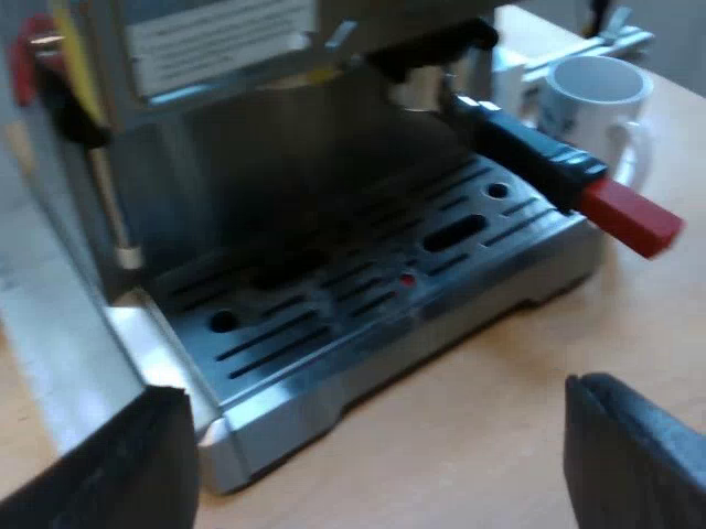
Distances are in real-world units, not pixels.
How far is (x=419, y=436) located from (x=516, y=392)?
0.07 m

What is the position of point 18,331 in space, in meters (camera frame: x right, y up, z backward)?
(-0.205, -0.030, -0.402)

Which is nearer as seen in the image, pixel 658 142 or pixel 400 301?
pixel 400 301

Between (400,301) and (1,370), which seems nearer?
(400,301)

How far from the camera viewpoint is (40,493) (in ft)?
0.27

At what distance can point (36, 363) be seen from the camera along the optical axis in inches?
15.13

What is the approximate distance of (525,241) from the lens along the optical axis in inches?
17.75

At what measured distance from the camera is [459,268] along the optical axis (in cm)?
43.3

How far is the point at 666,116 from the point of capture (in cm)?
67.6

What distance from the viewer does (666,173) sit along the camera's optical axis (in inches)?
23.85

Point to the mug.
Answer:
(596, 99)

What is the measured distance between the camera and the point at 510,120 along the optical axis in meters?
0.36

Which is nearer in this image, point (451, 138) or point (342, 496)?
point (342, 496)

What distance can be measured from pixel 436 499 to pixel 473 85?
302 millimetres

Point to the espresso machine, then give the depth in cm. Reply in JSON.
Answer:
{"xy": [221, 121], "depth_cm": 39.0}

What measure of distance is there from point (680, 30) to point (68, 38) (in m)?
1.31

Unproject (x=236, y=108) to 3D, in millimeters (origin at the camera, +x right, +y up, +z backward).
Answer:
(-73, 101, -392)

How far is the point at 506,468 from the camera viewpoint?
0.39m

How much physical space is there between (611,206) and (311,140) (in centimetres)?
20.0
